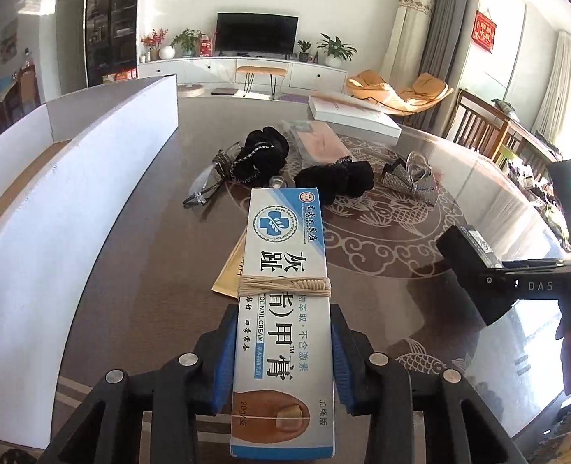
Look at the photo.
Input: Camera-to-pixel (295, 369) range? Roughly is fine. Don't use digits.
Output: ninety millimetres
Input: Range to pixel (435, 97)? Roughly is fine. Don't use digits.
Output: one thousand six hundred eighty-six millimetres
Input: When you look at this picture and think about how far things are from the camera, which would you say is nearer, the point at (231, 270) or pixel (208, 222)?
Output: the point at (231, 270)
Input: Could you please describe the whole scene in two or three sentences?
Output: A black gripper holds a tall, mostly white box with blue areas and a rubber band around it, above a shiny dark brown table with a decorative pattern. On the table are black bunched items, hair clips and a white box, with a large open white box on the left and another black gripper holding a dark object on the right. In the background is a living area with a television on a white cabinet, potted plants, curtains and an orange-tan chair.
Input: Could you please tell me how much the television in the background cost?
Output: Sorry, the photo can't show its price.
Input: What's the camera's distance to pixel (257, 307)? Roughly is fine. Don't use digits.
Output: one hundred eight millimetres
